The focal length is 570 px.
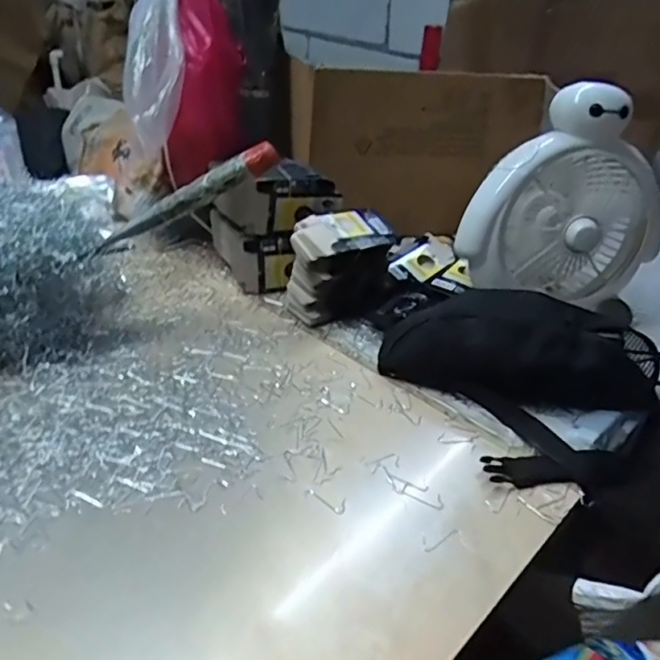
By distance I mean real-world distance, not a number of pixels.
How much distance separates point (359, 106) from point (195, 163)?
0.254m

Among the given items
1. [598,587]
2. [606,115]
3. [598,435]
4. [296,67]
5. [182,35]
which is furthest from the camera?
[296,67]

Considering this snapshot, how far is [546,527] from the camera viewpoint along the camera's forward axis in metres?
0.463

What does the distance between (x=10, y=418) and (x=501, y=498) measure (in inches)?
17.35

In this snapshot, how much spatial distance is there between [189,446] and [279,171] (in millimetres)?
364

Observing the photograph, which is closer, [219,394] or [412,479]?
[412,479]

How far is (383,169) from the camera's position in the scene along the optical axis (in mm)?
859

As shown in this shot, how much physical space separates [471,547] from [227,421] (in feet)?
0.800

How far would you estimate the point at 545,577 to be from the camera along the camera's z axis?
0.505 metres

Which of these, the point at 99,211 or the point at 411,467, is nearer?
the point at 411,467

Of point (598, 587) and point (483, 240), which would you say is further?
point (483, 240)

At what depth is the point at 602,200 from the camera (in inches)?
28.73

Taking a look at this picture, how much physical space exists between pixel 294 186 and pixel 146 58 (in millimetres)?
226

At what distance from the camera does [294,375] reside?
1.975 feet

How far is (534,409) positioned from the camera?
22.35 inches

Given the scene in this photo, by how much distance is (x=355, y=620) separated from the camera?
389 mm

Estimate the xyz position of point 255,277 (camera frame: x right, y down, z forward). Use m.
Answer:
(-0.096, -0.068, 0.734)

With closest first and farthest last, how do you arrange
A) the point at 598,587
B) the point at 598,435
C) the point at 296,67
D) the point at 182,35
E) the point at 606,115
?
the point at 598,587, the point at 598,435, the point at 606,115, the point at 182,35, the point at 296,67

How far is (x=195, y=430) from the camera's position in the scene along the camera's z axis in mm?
526

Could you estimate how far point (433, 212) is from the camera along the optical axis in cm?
91.7

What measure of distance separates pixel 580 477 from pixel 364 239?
351 millimetres

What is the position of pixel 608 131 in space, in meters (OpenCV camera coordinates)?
(0.307, -0.219, 0.630)

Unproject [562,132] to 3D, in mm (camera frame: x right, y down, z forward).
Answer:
(260, -221, 639)
